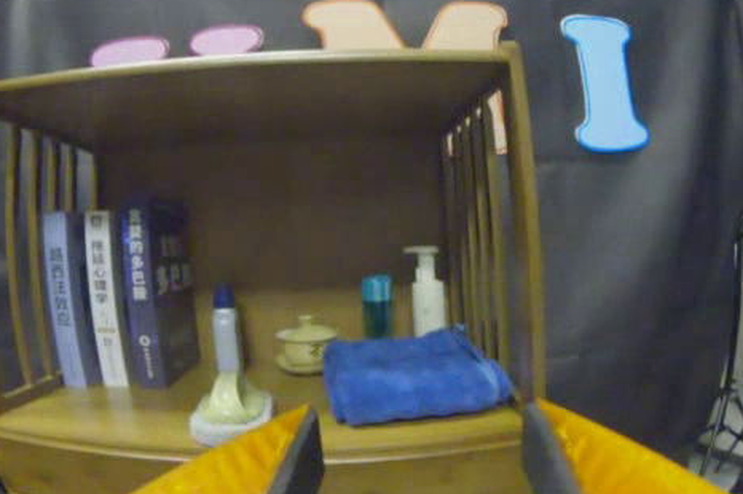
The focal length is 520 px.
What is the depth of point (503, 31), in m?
0.90
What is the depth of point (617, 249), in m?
0.90
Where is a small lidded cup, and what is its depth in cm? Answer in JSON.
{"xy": [306, 343], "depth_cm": 62.4}
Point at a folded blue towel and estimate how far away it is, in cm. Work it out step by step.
Position in the image: (413, 376)
Edges: (323, 388), (501, 366)
Size in the image = sqrt((501 - 323)^2 + (388 - 366)^2) = 179 px
True size ≈ 17.2 cm
Distance = focal length * true size / size in the image = 520 * 17.2 / 179 = 50.0 cm
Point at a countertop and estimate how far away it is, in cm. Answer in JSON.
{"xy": [110, 424], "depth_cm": 41.2}
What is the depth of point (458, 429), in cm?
43.6
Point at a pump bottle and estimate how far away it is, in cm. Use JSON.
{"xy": [428, 290], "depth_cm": 68.5}
